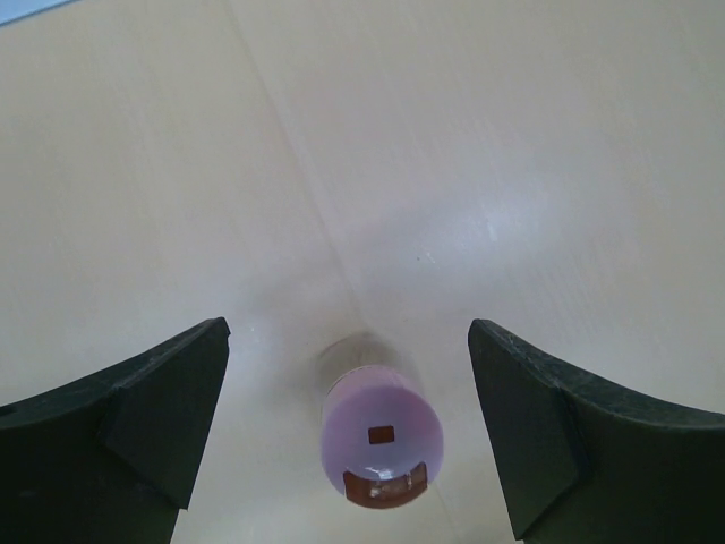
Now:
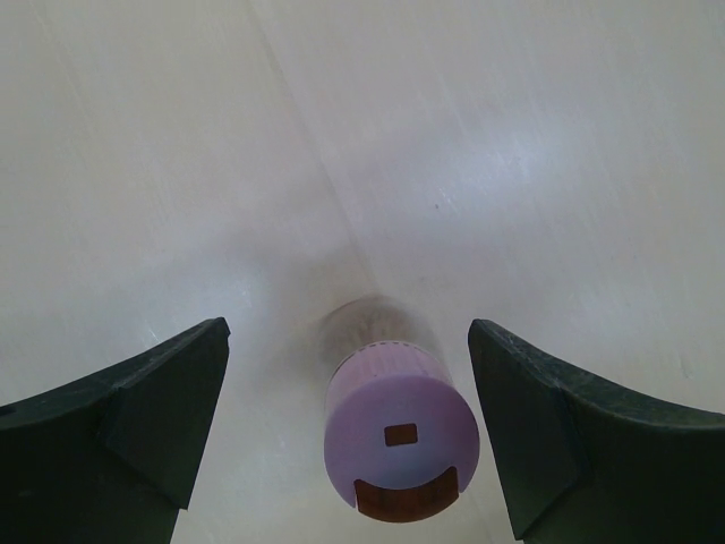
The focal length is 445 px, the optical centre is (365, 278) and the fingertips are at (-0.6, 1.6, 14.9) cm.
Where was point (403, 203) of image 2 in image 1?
[390, 256]
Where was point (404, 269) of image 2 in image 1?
[390, 310]
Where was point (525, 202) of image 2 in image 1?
[494, 258]
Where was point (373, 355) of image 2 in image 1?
[360, 374]
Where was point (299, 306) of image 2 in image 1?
[300, 341]
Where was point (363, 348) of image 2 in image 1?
[353, 370]
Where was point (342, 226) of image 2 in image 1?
[339, 275]
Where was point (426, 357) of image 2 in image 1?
[405, 378]
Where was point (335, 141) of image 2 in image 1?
[337, 207]
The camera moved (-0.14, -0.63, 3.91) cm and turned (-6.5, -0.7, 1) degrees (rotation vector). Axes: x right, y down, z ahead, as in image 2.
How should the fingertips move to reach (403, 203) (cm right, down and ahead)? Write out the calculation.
In image 1: (390, 256)
Lens distortion: small
Without the rotation = (390, 256) rotated by (6.5, 0.7, -1) degrees = (395, 204)
Disparity in x = 395 - 403 = -8 px, too small to triangulate
Estimated depth ~ 22.2 cm
Right of the camera = (x - centre x) * depth / focal length = (403 - 365) * 22.2 / 445 = 1.9 cm
Down from the camera = (y - centre y) * depth / focal length = (203 - 278) * 22.2 / 445 = -3.7 cm
Offset = (right, down, depth) - fingertips = (1.9, -3.7, 22.2) - (-0.6, 1.6, 14.9) = (2.5, -5.3, 7.3) cm
Between the fingers? no
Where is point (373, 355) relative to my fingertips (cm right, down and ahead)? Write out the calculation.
In image 1: (360, 374)
Lens distortion: small
Without the rotation = (360, 374) rotated by (6.5, 0.7, -1) degrees = (367, 322)
Disparity in y = 322 - 355 = -33 px
Pixels from centre = 322 - 278 = 44 px
Depth = (focal length * move down - pixels from centre * move ahead) / disparity = (445 * (-0.63) - 44 * 3.91) / (-33) = (-280.35 - 172.04) / (-33) = -452.39 / (-33) = 13.7 cm
Right of the camera = (x - centre x) * depth / focal length = (373 - 365) * 13.7 / 445 = 0.2 cm
Down from the camera = (y - centre y) * depth / focal length = (355 - 278) * 13.7 / 445 = 2.4 cm
Offset = (right, down, depth) - fingertips = (0.2, 2.4, 13.7) - (-0.6, 1.6, 14.9) = (0.8, 0.8, -1.2) cm
Between the fingers? yes
